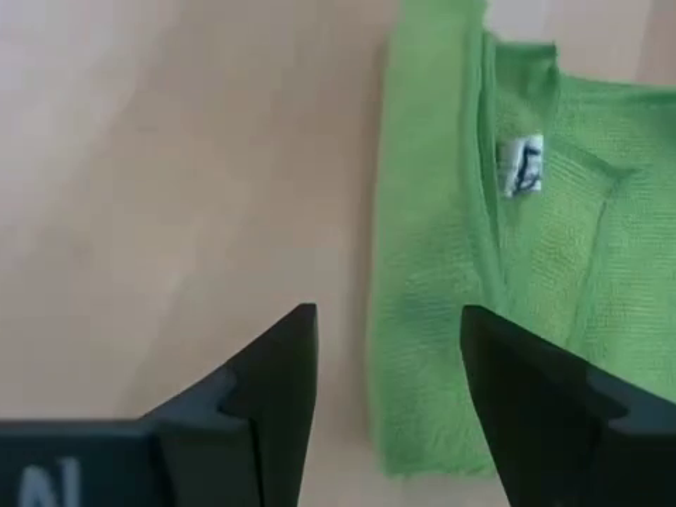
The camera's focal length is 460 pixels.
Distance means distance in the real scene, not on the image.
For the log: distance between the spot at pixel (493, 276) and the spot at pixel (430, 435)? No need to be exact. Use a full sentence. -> The spot at pixel (430, 435) lies at a distance from the spot at pixel (493, 276) of about 6 centimeters.
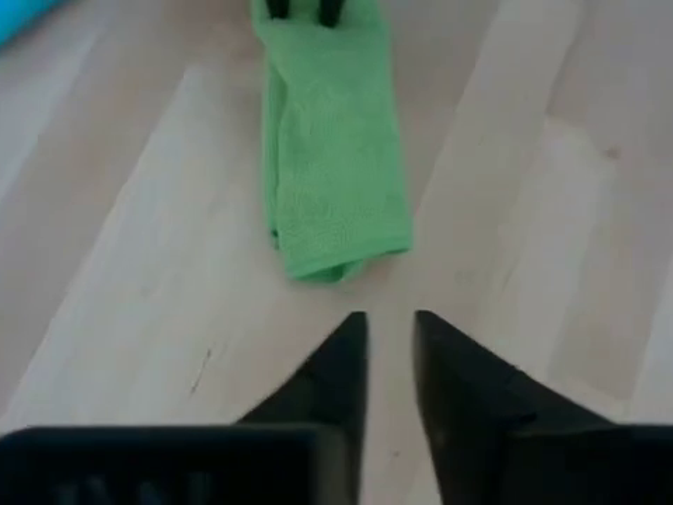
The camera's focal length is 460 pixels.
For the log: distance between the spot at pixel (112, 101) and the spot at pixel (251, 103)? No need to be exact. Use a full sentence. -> The spot at pixel (251, 103) lies at a distance from the spot at pixel (112, 101) of about 7 centimeters.
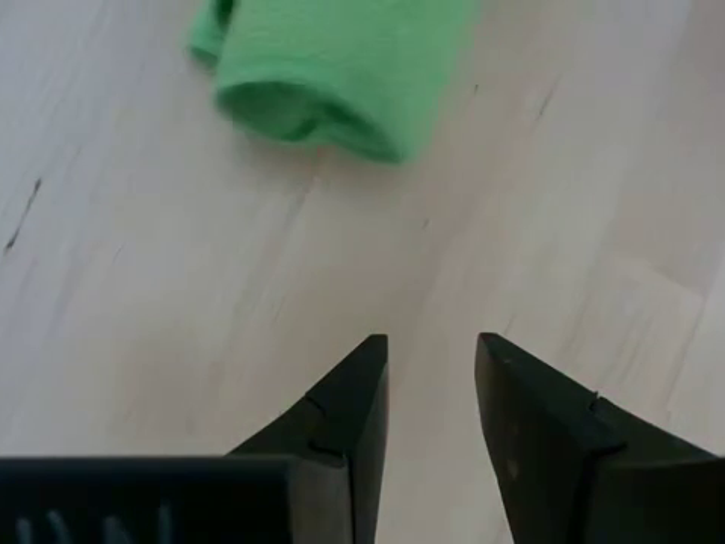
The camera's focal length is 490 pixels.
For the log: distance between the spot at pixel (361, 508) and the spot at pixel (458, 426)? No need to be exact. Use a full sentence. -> The spot at pixel (458, 426) lies at a distance from the spot at pixel (361, 508) of about 8 centimeters.
